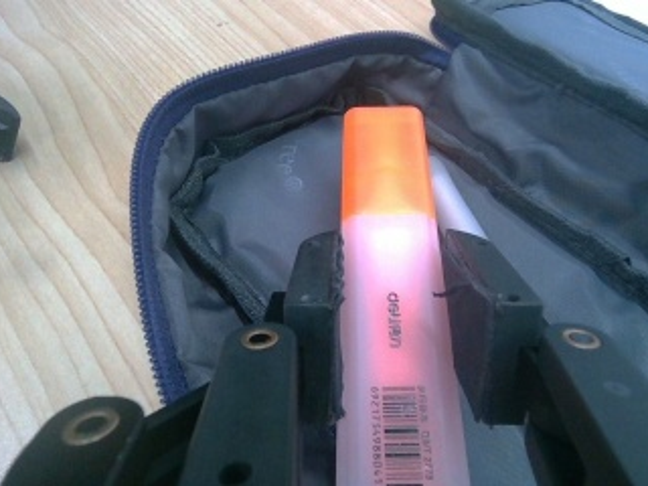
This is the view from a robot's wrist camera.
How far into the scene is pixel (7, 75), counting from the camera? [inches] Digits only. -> 8.4
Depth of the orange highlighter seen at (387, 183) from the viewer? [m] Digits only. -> 0.110
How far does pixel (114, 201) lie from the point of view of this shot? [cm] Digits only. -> 16.9
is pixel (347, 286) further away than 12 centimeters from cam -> no
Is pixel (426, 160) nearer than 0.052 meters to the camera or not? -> no
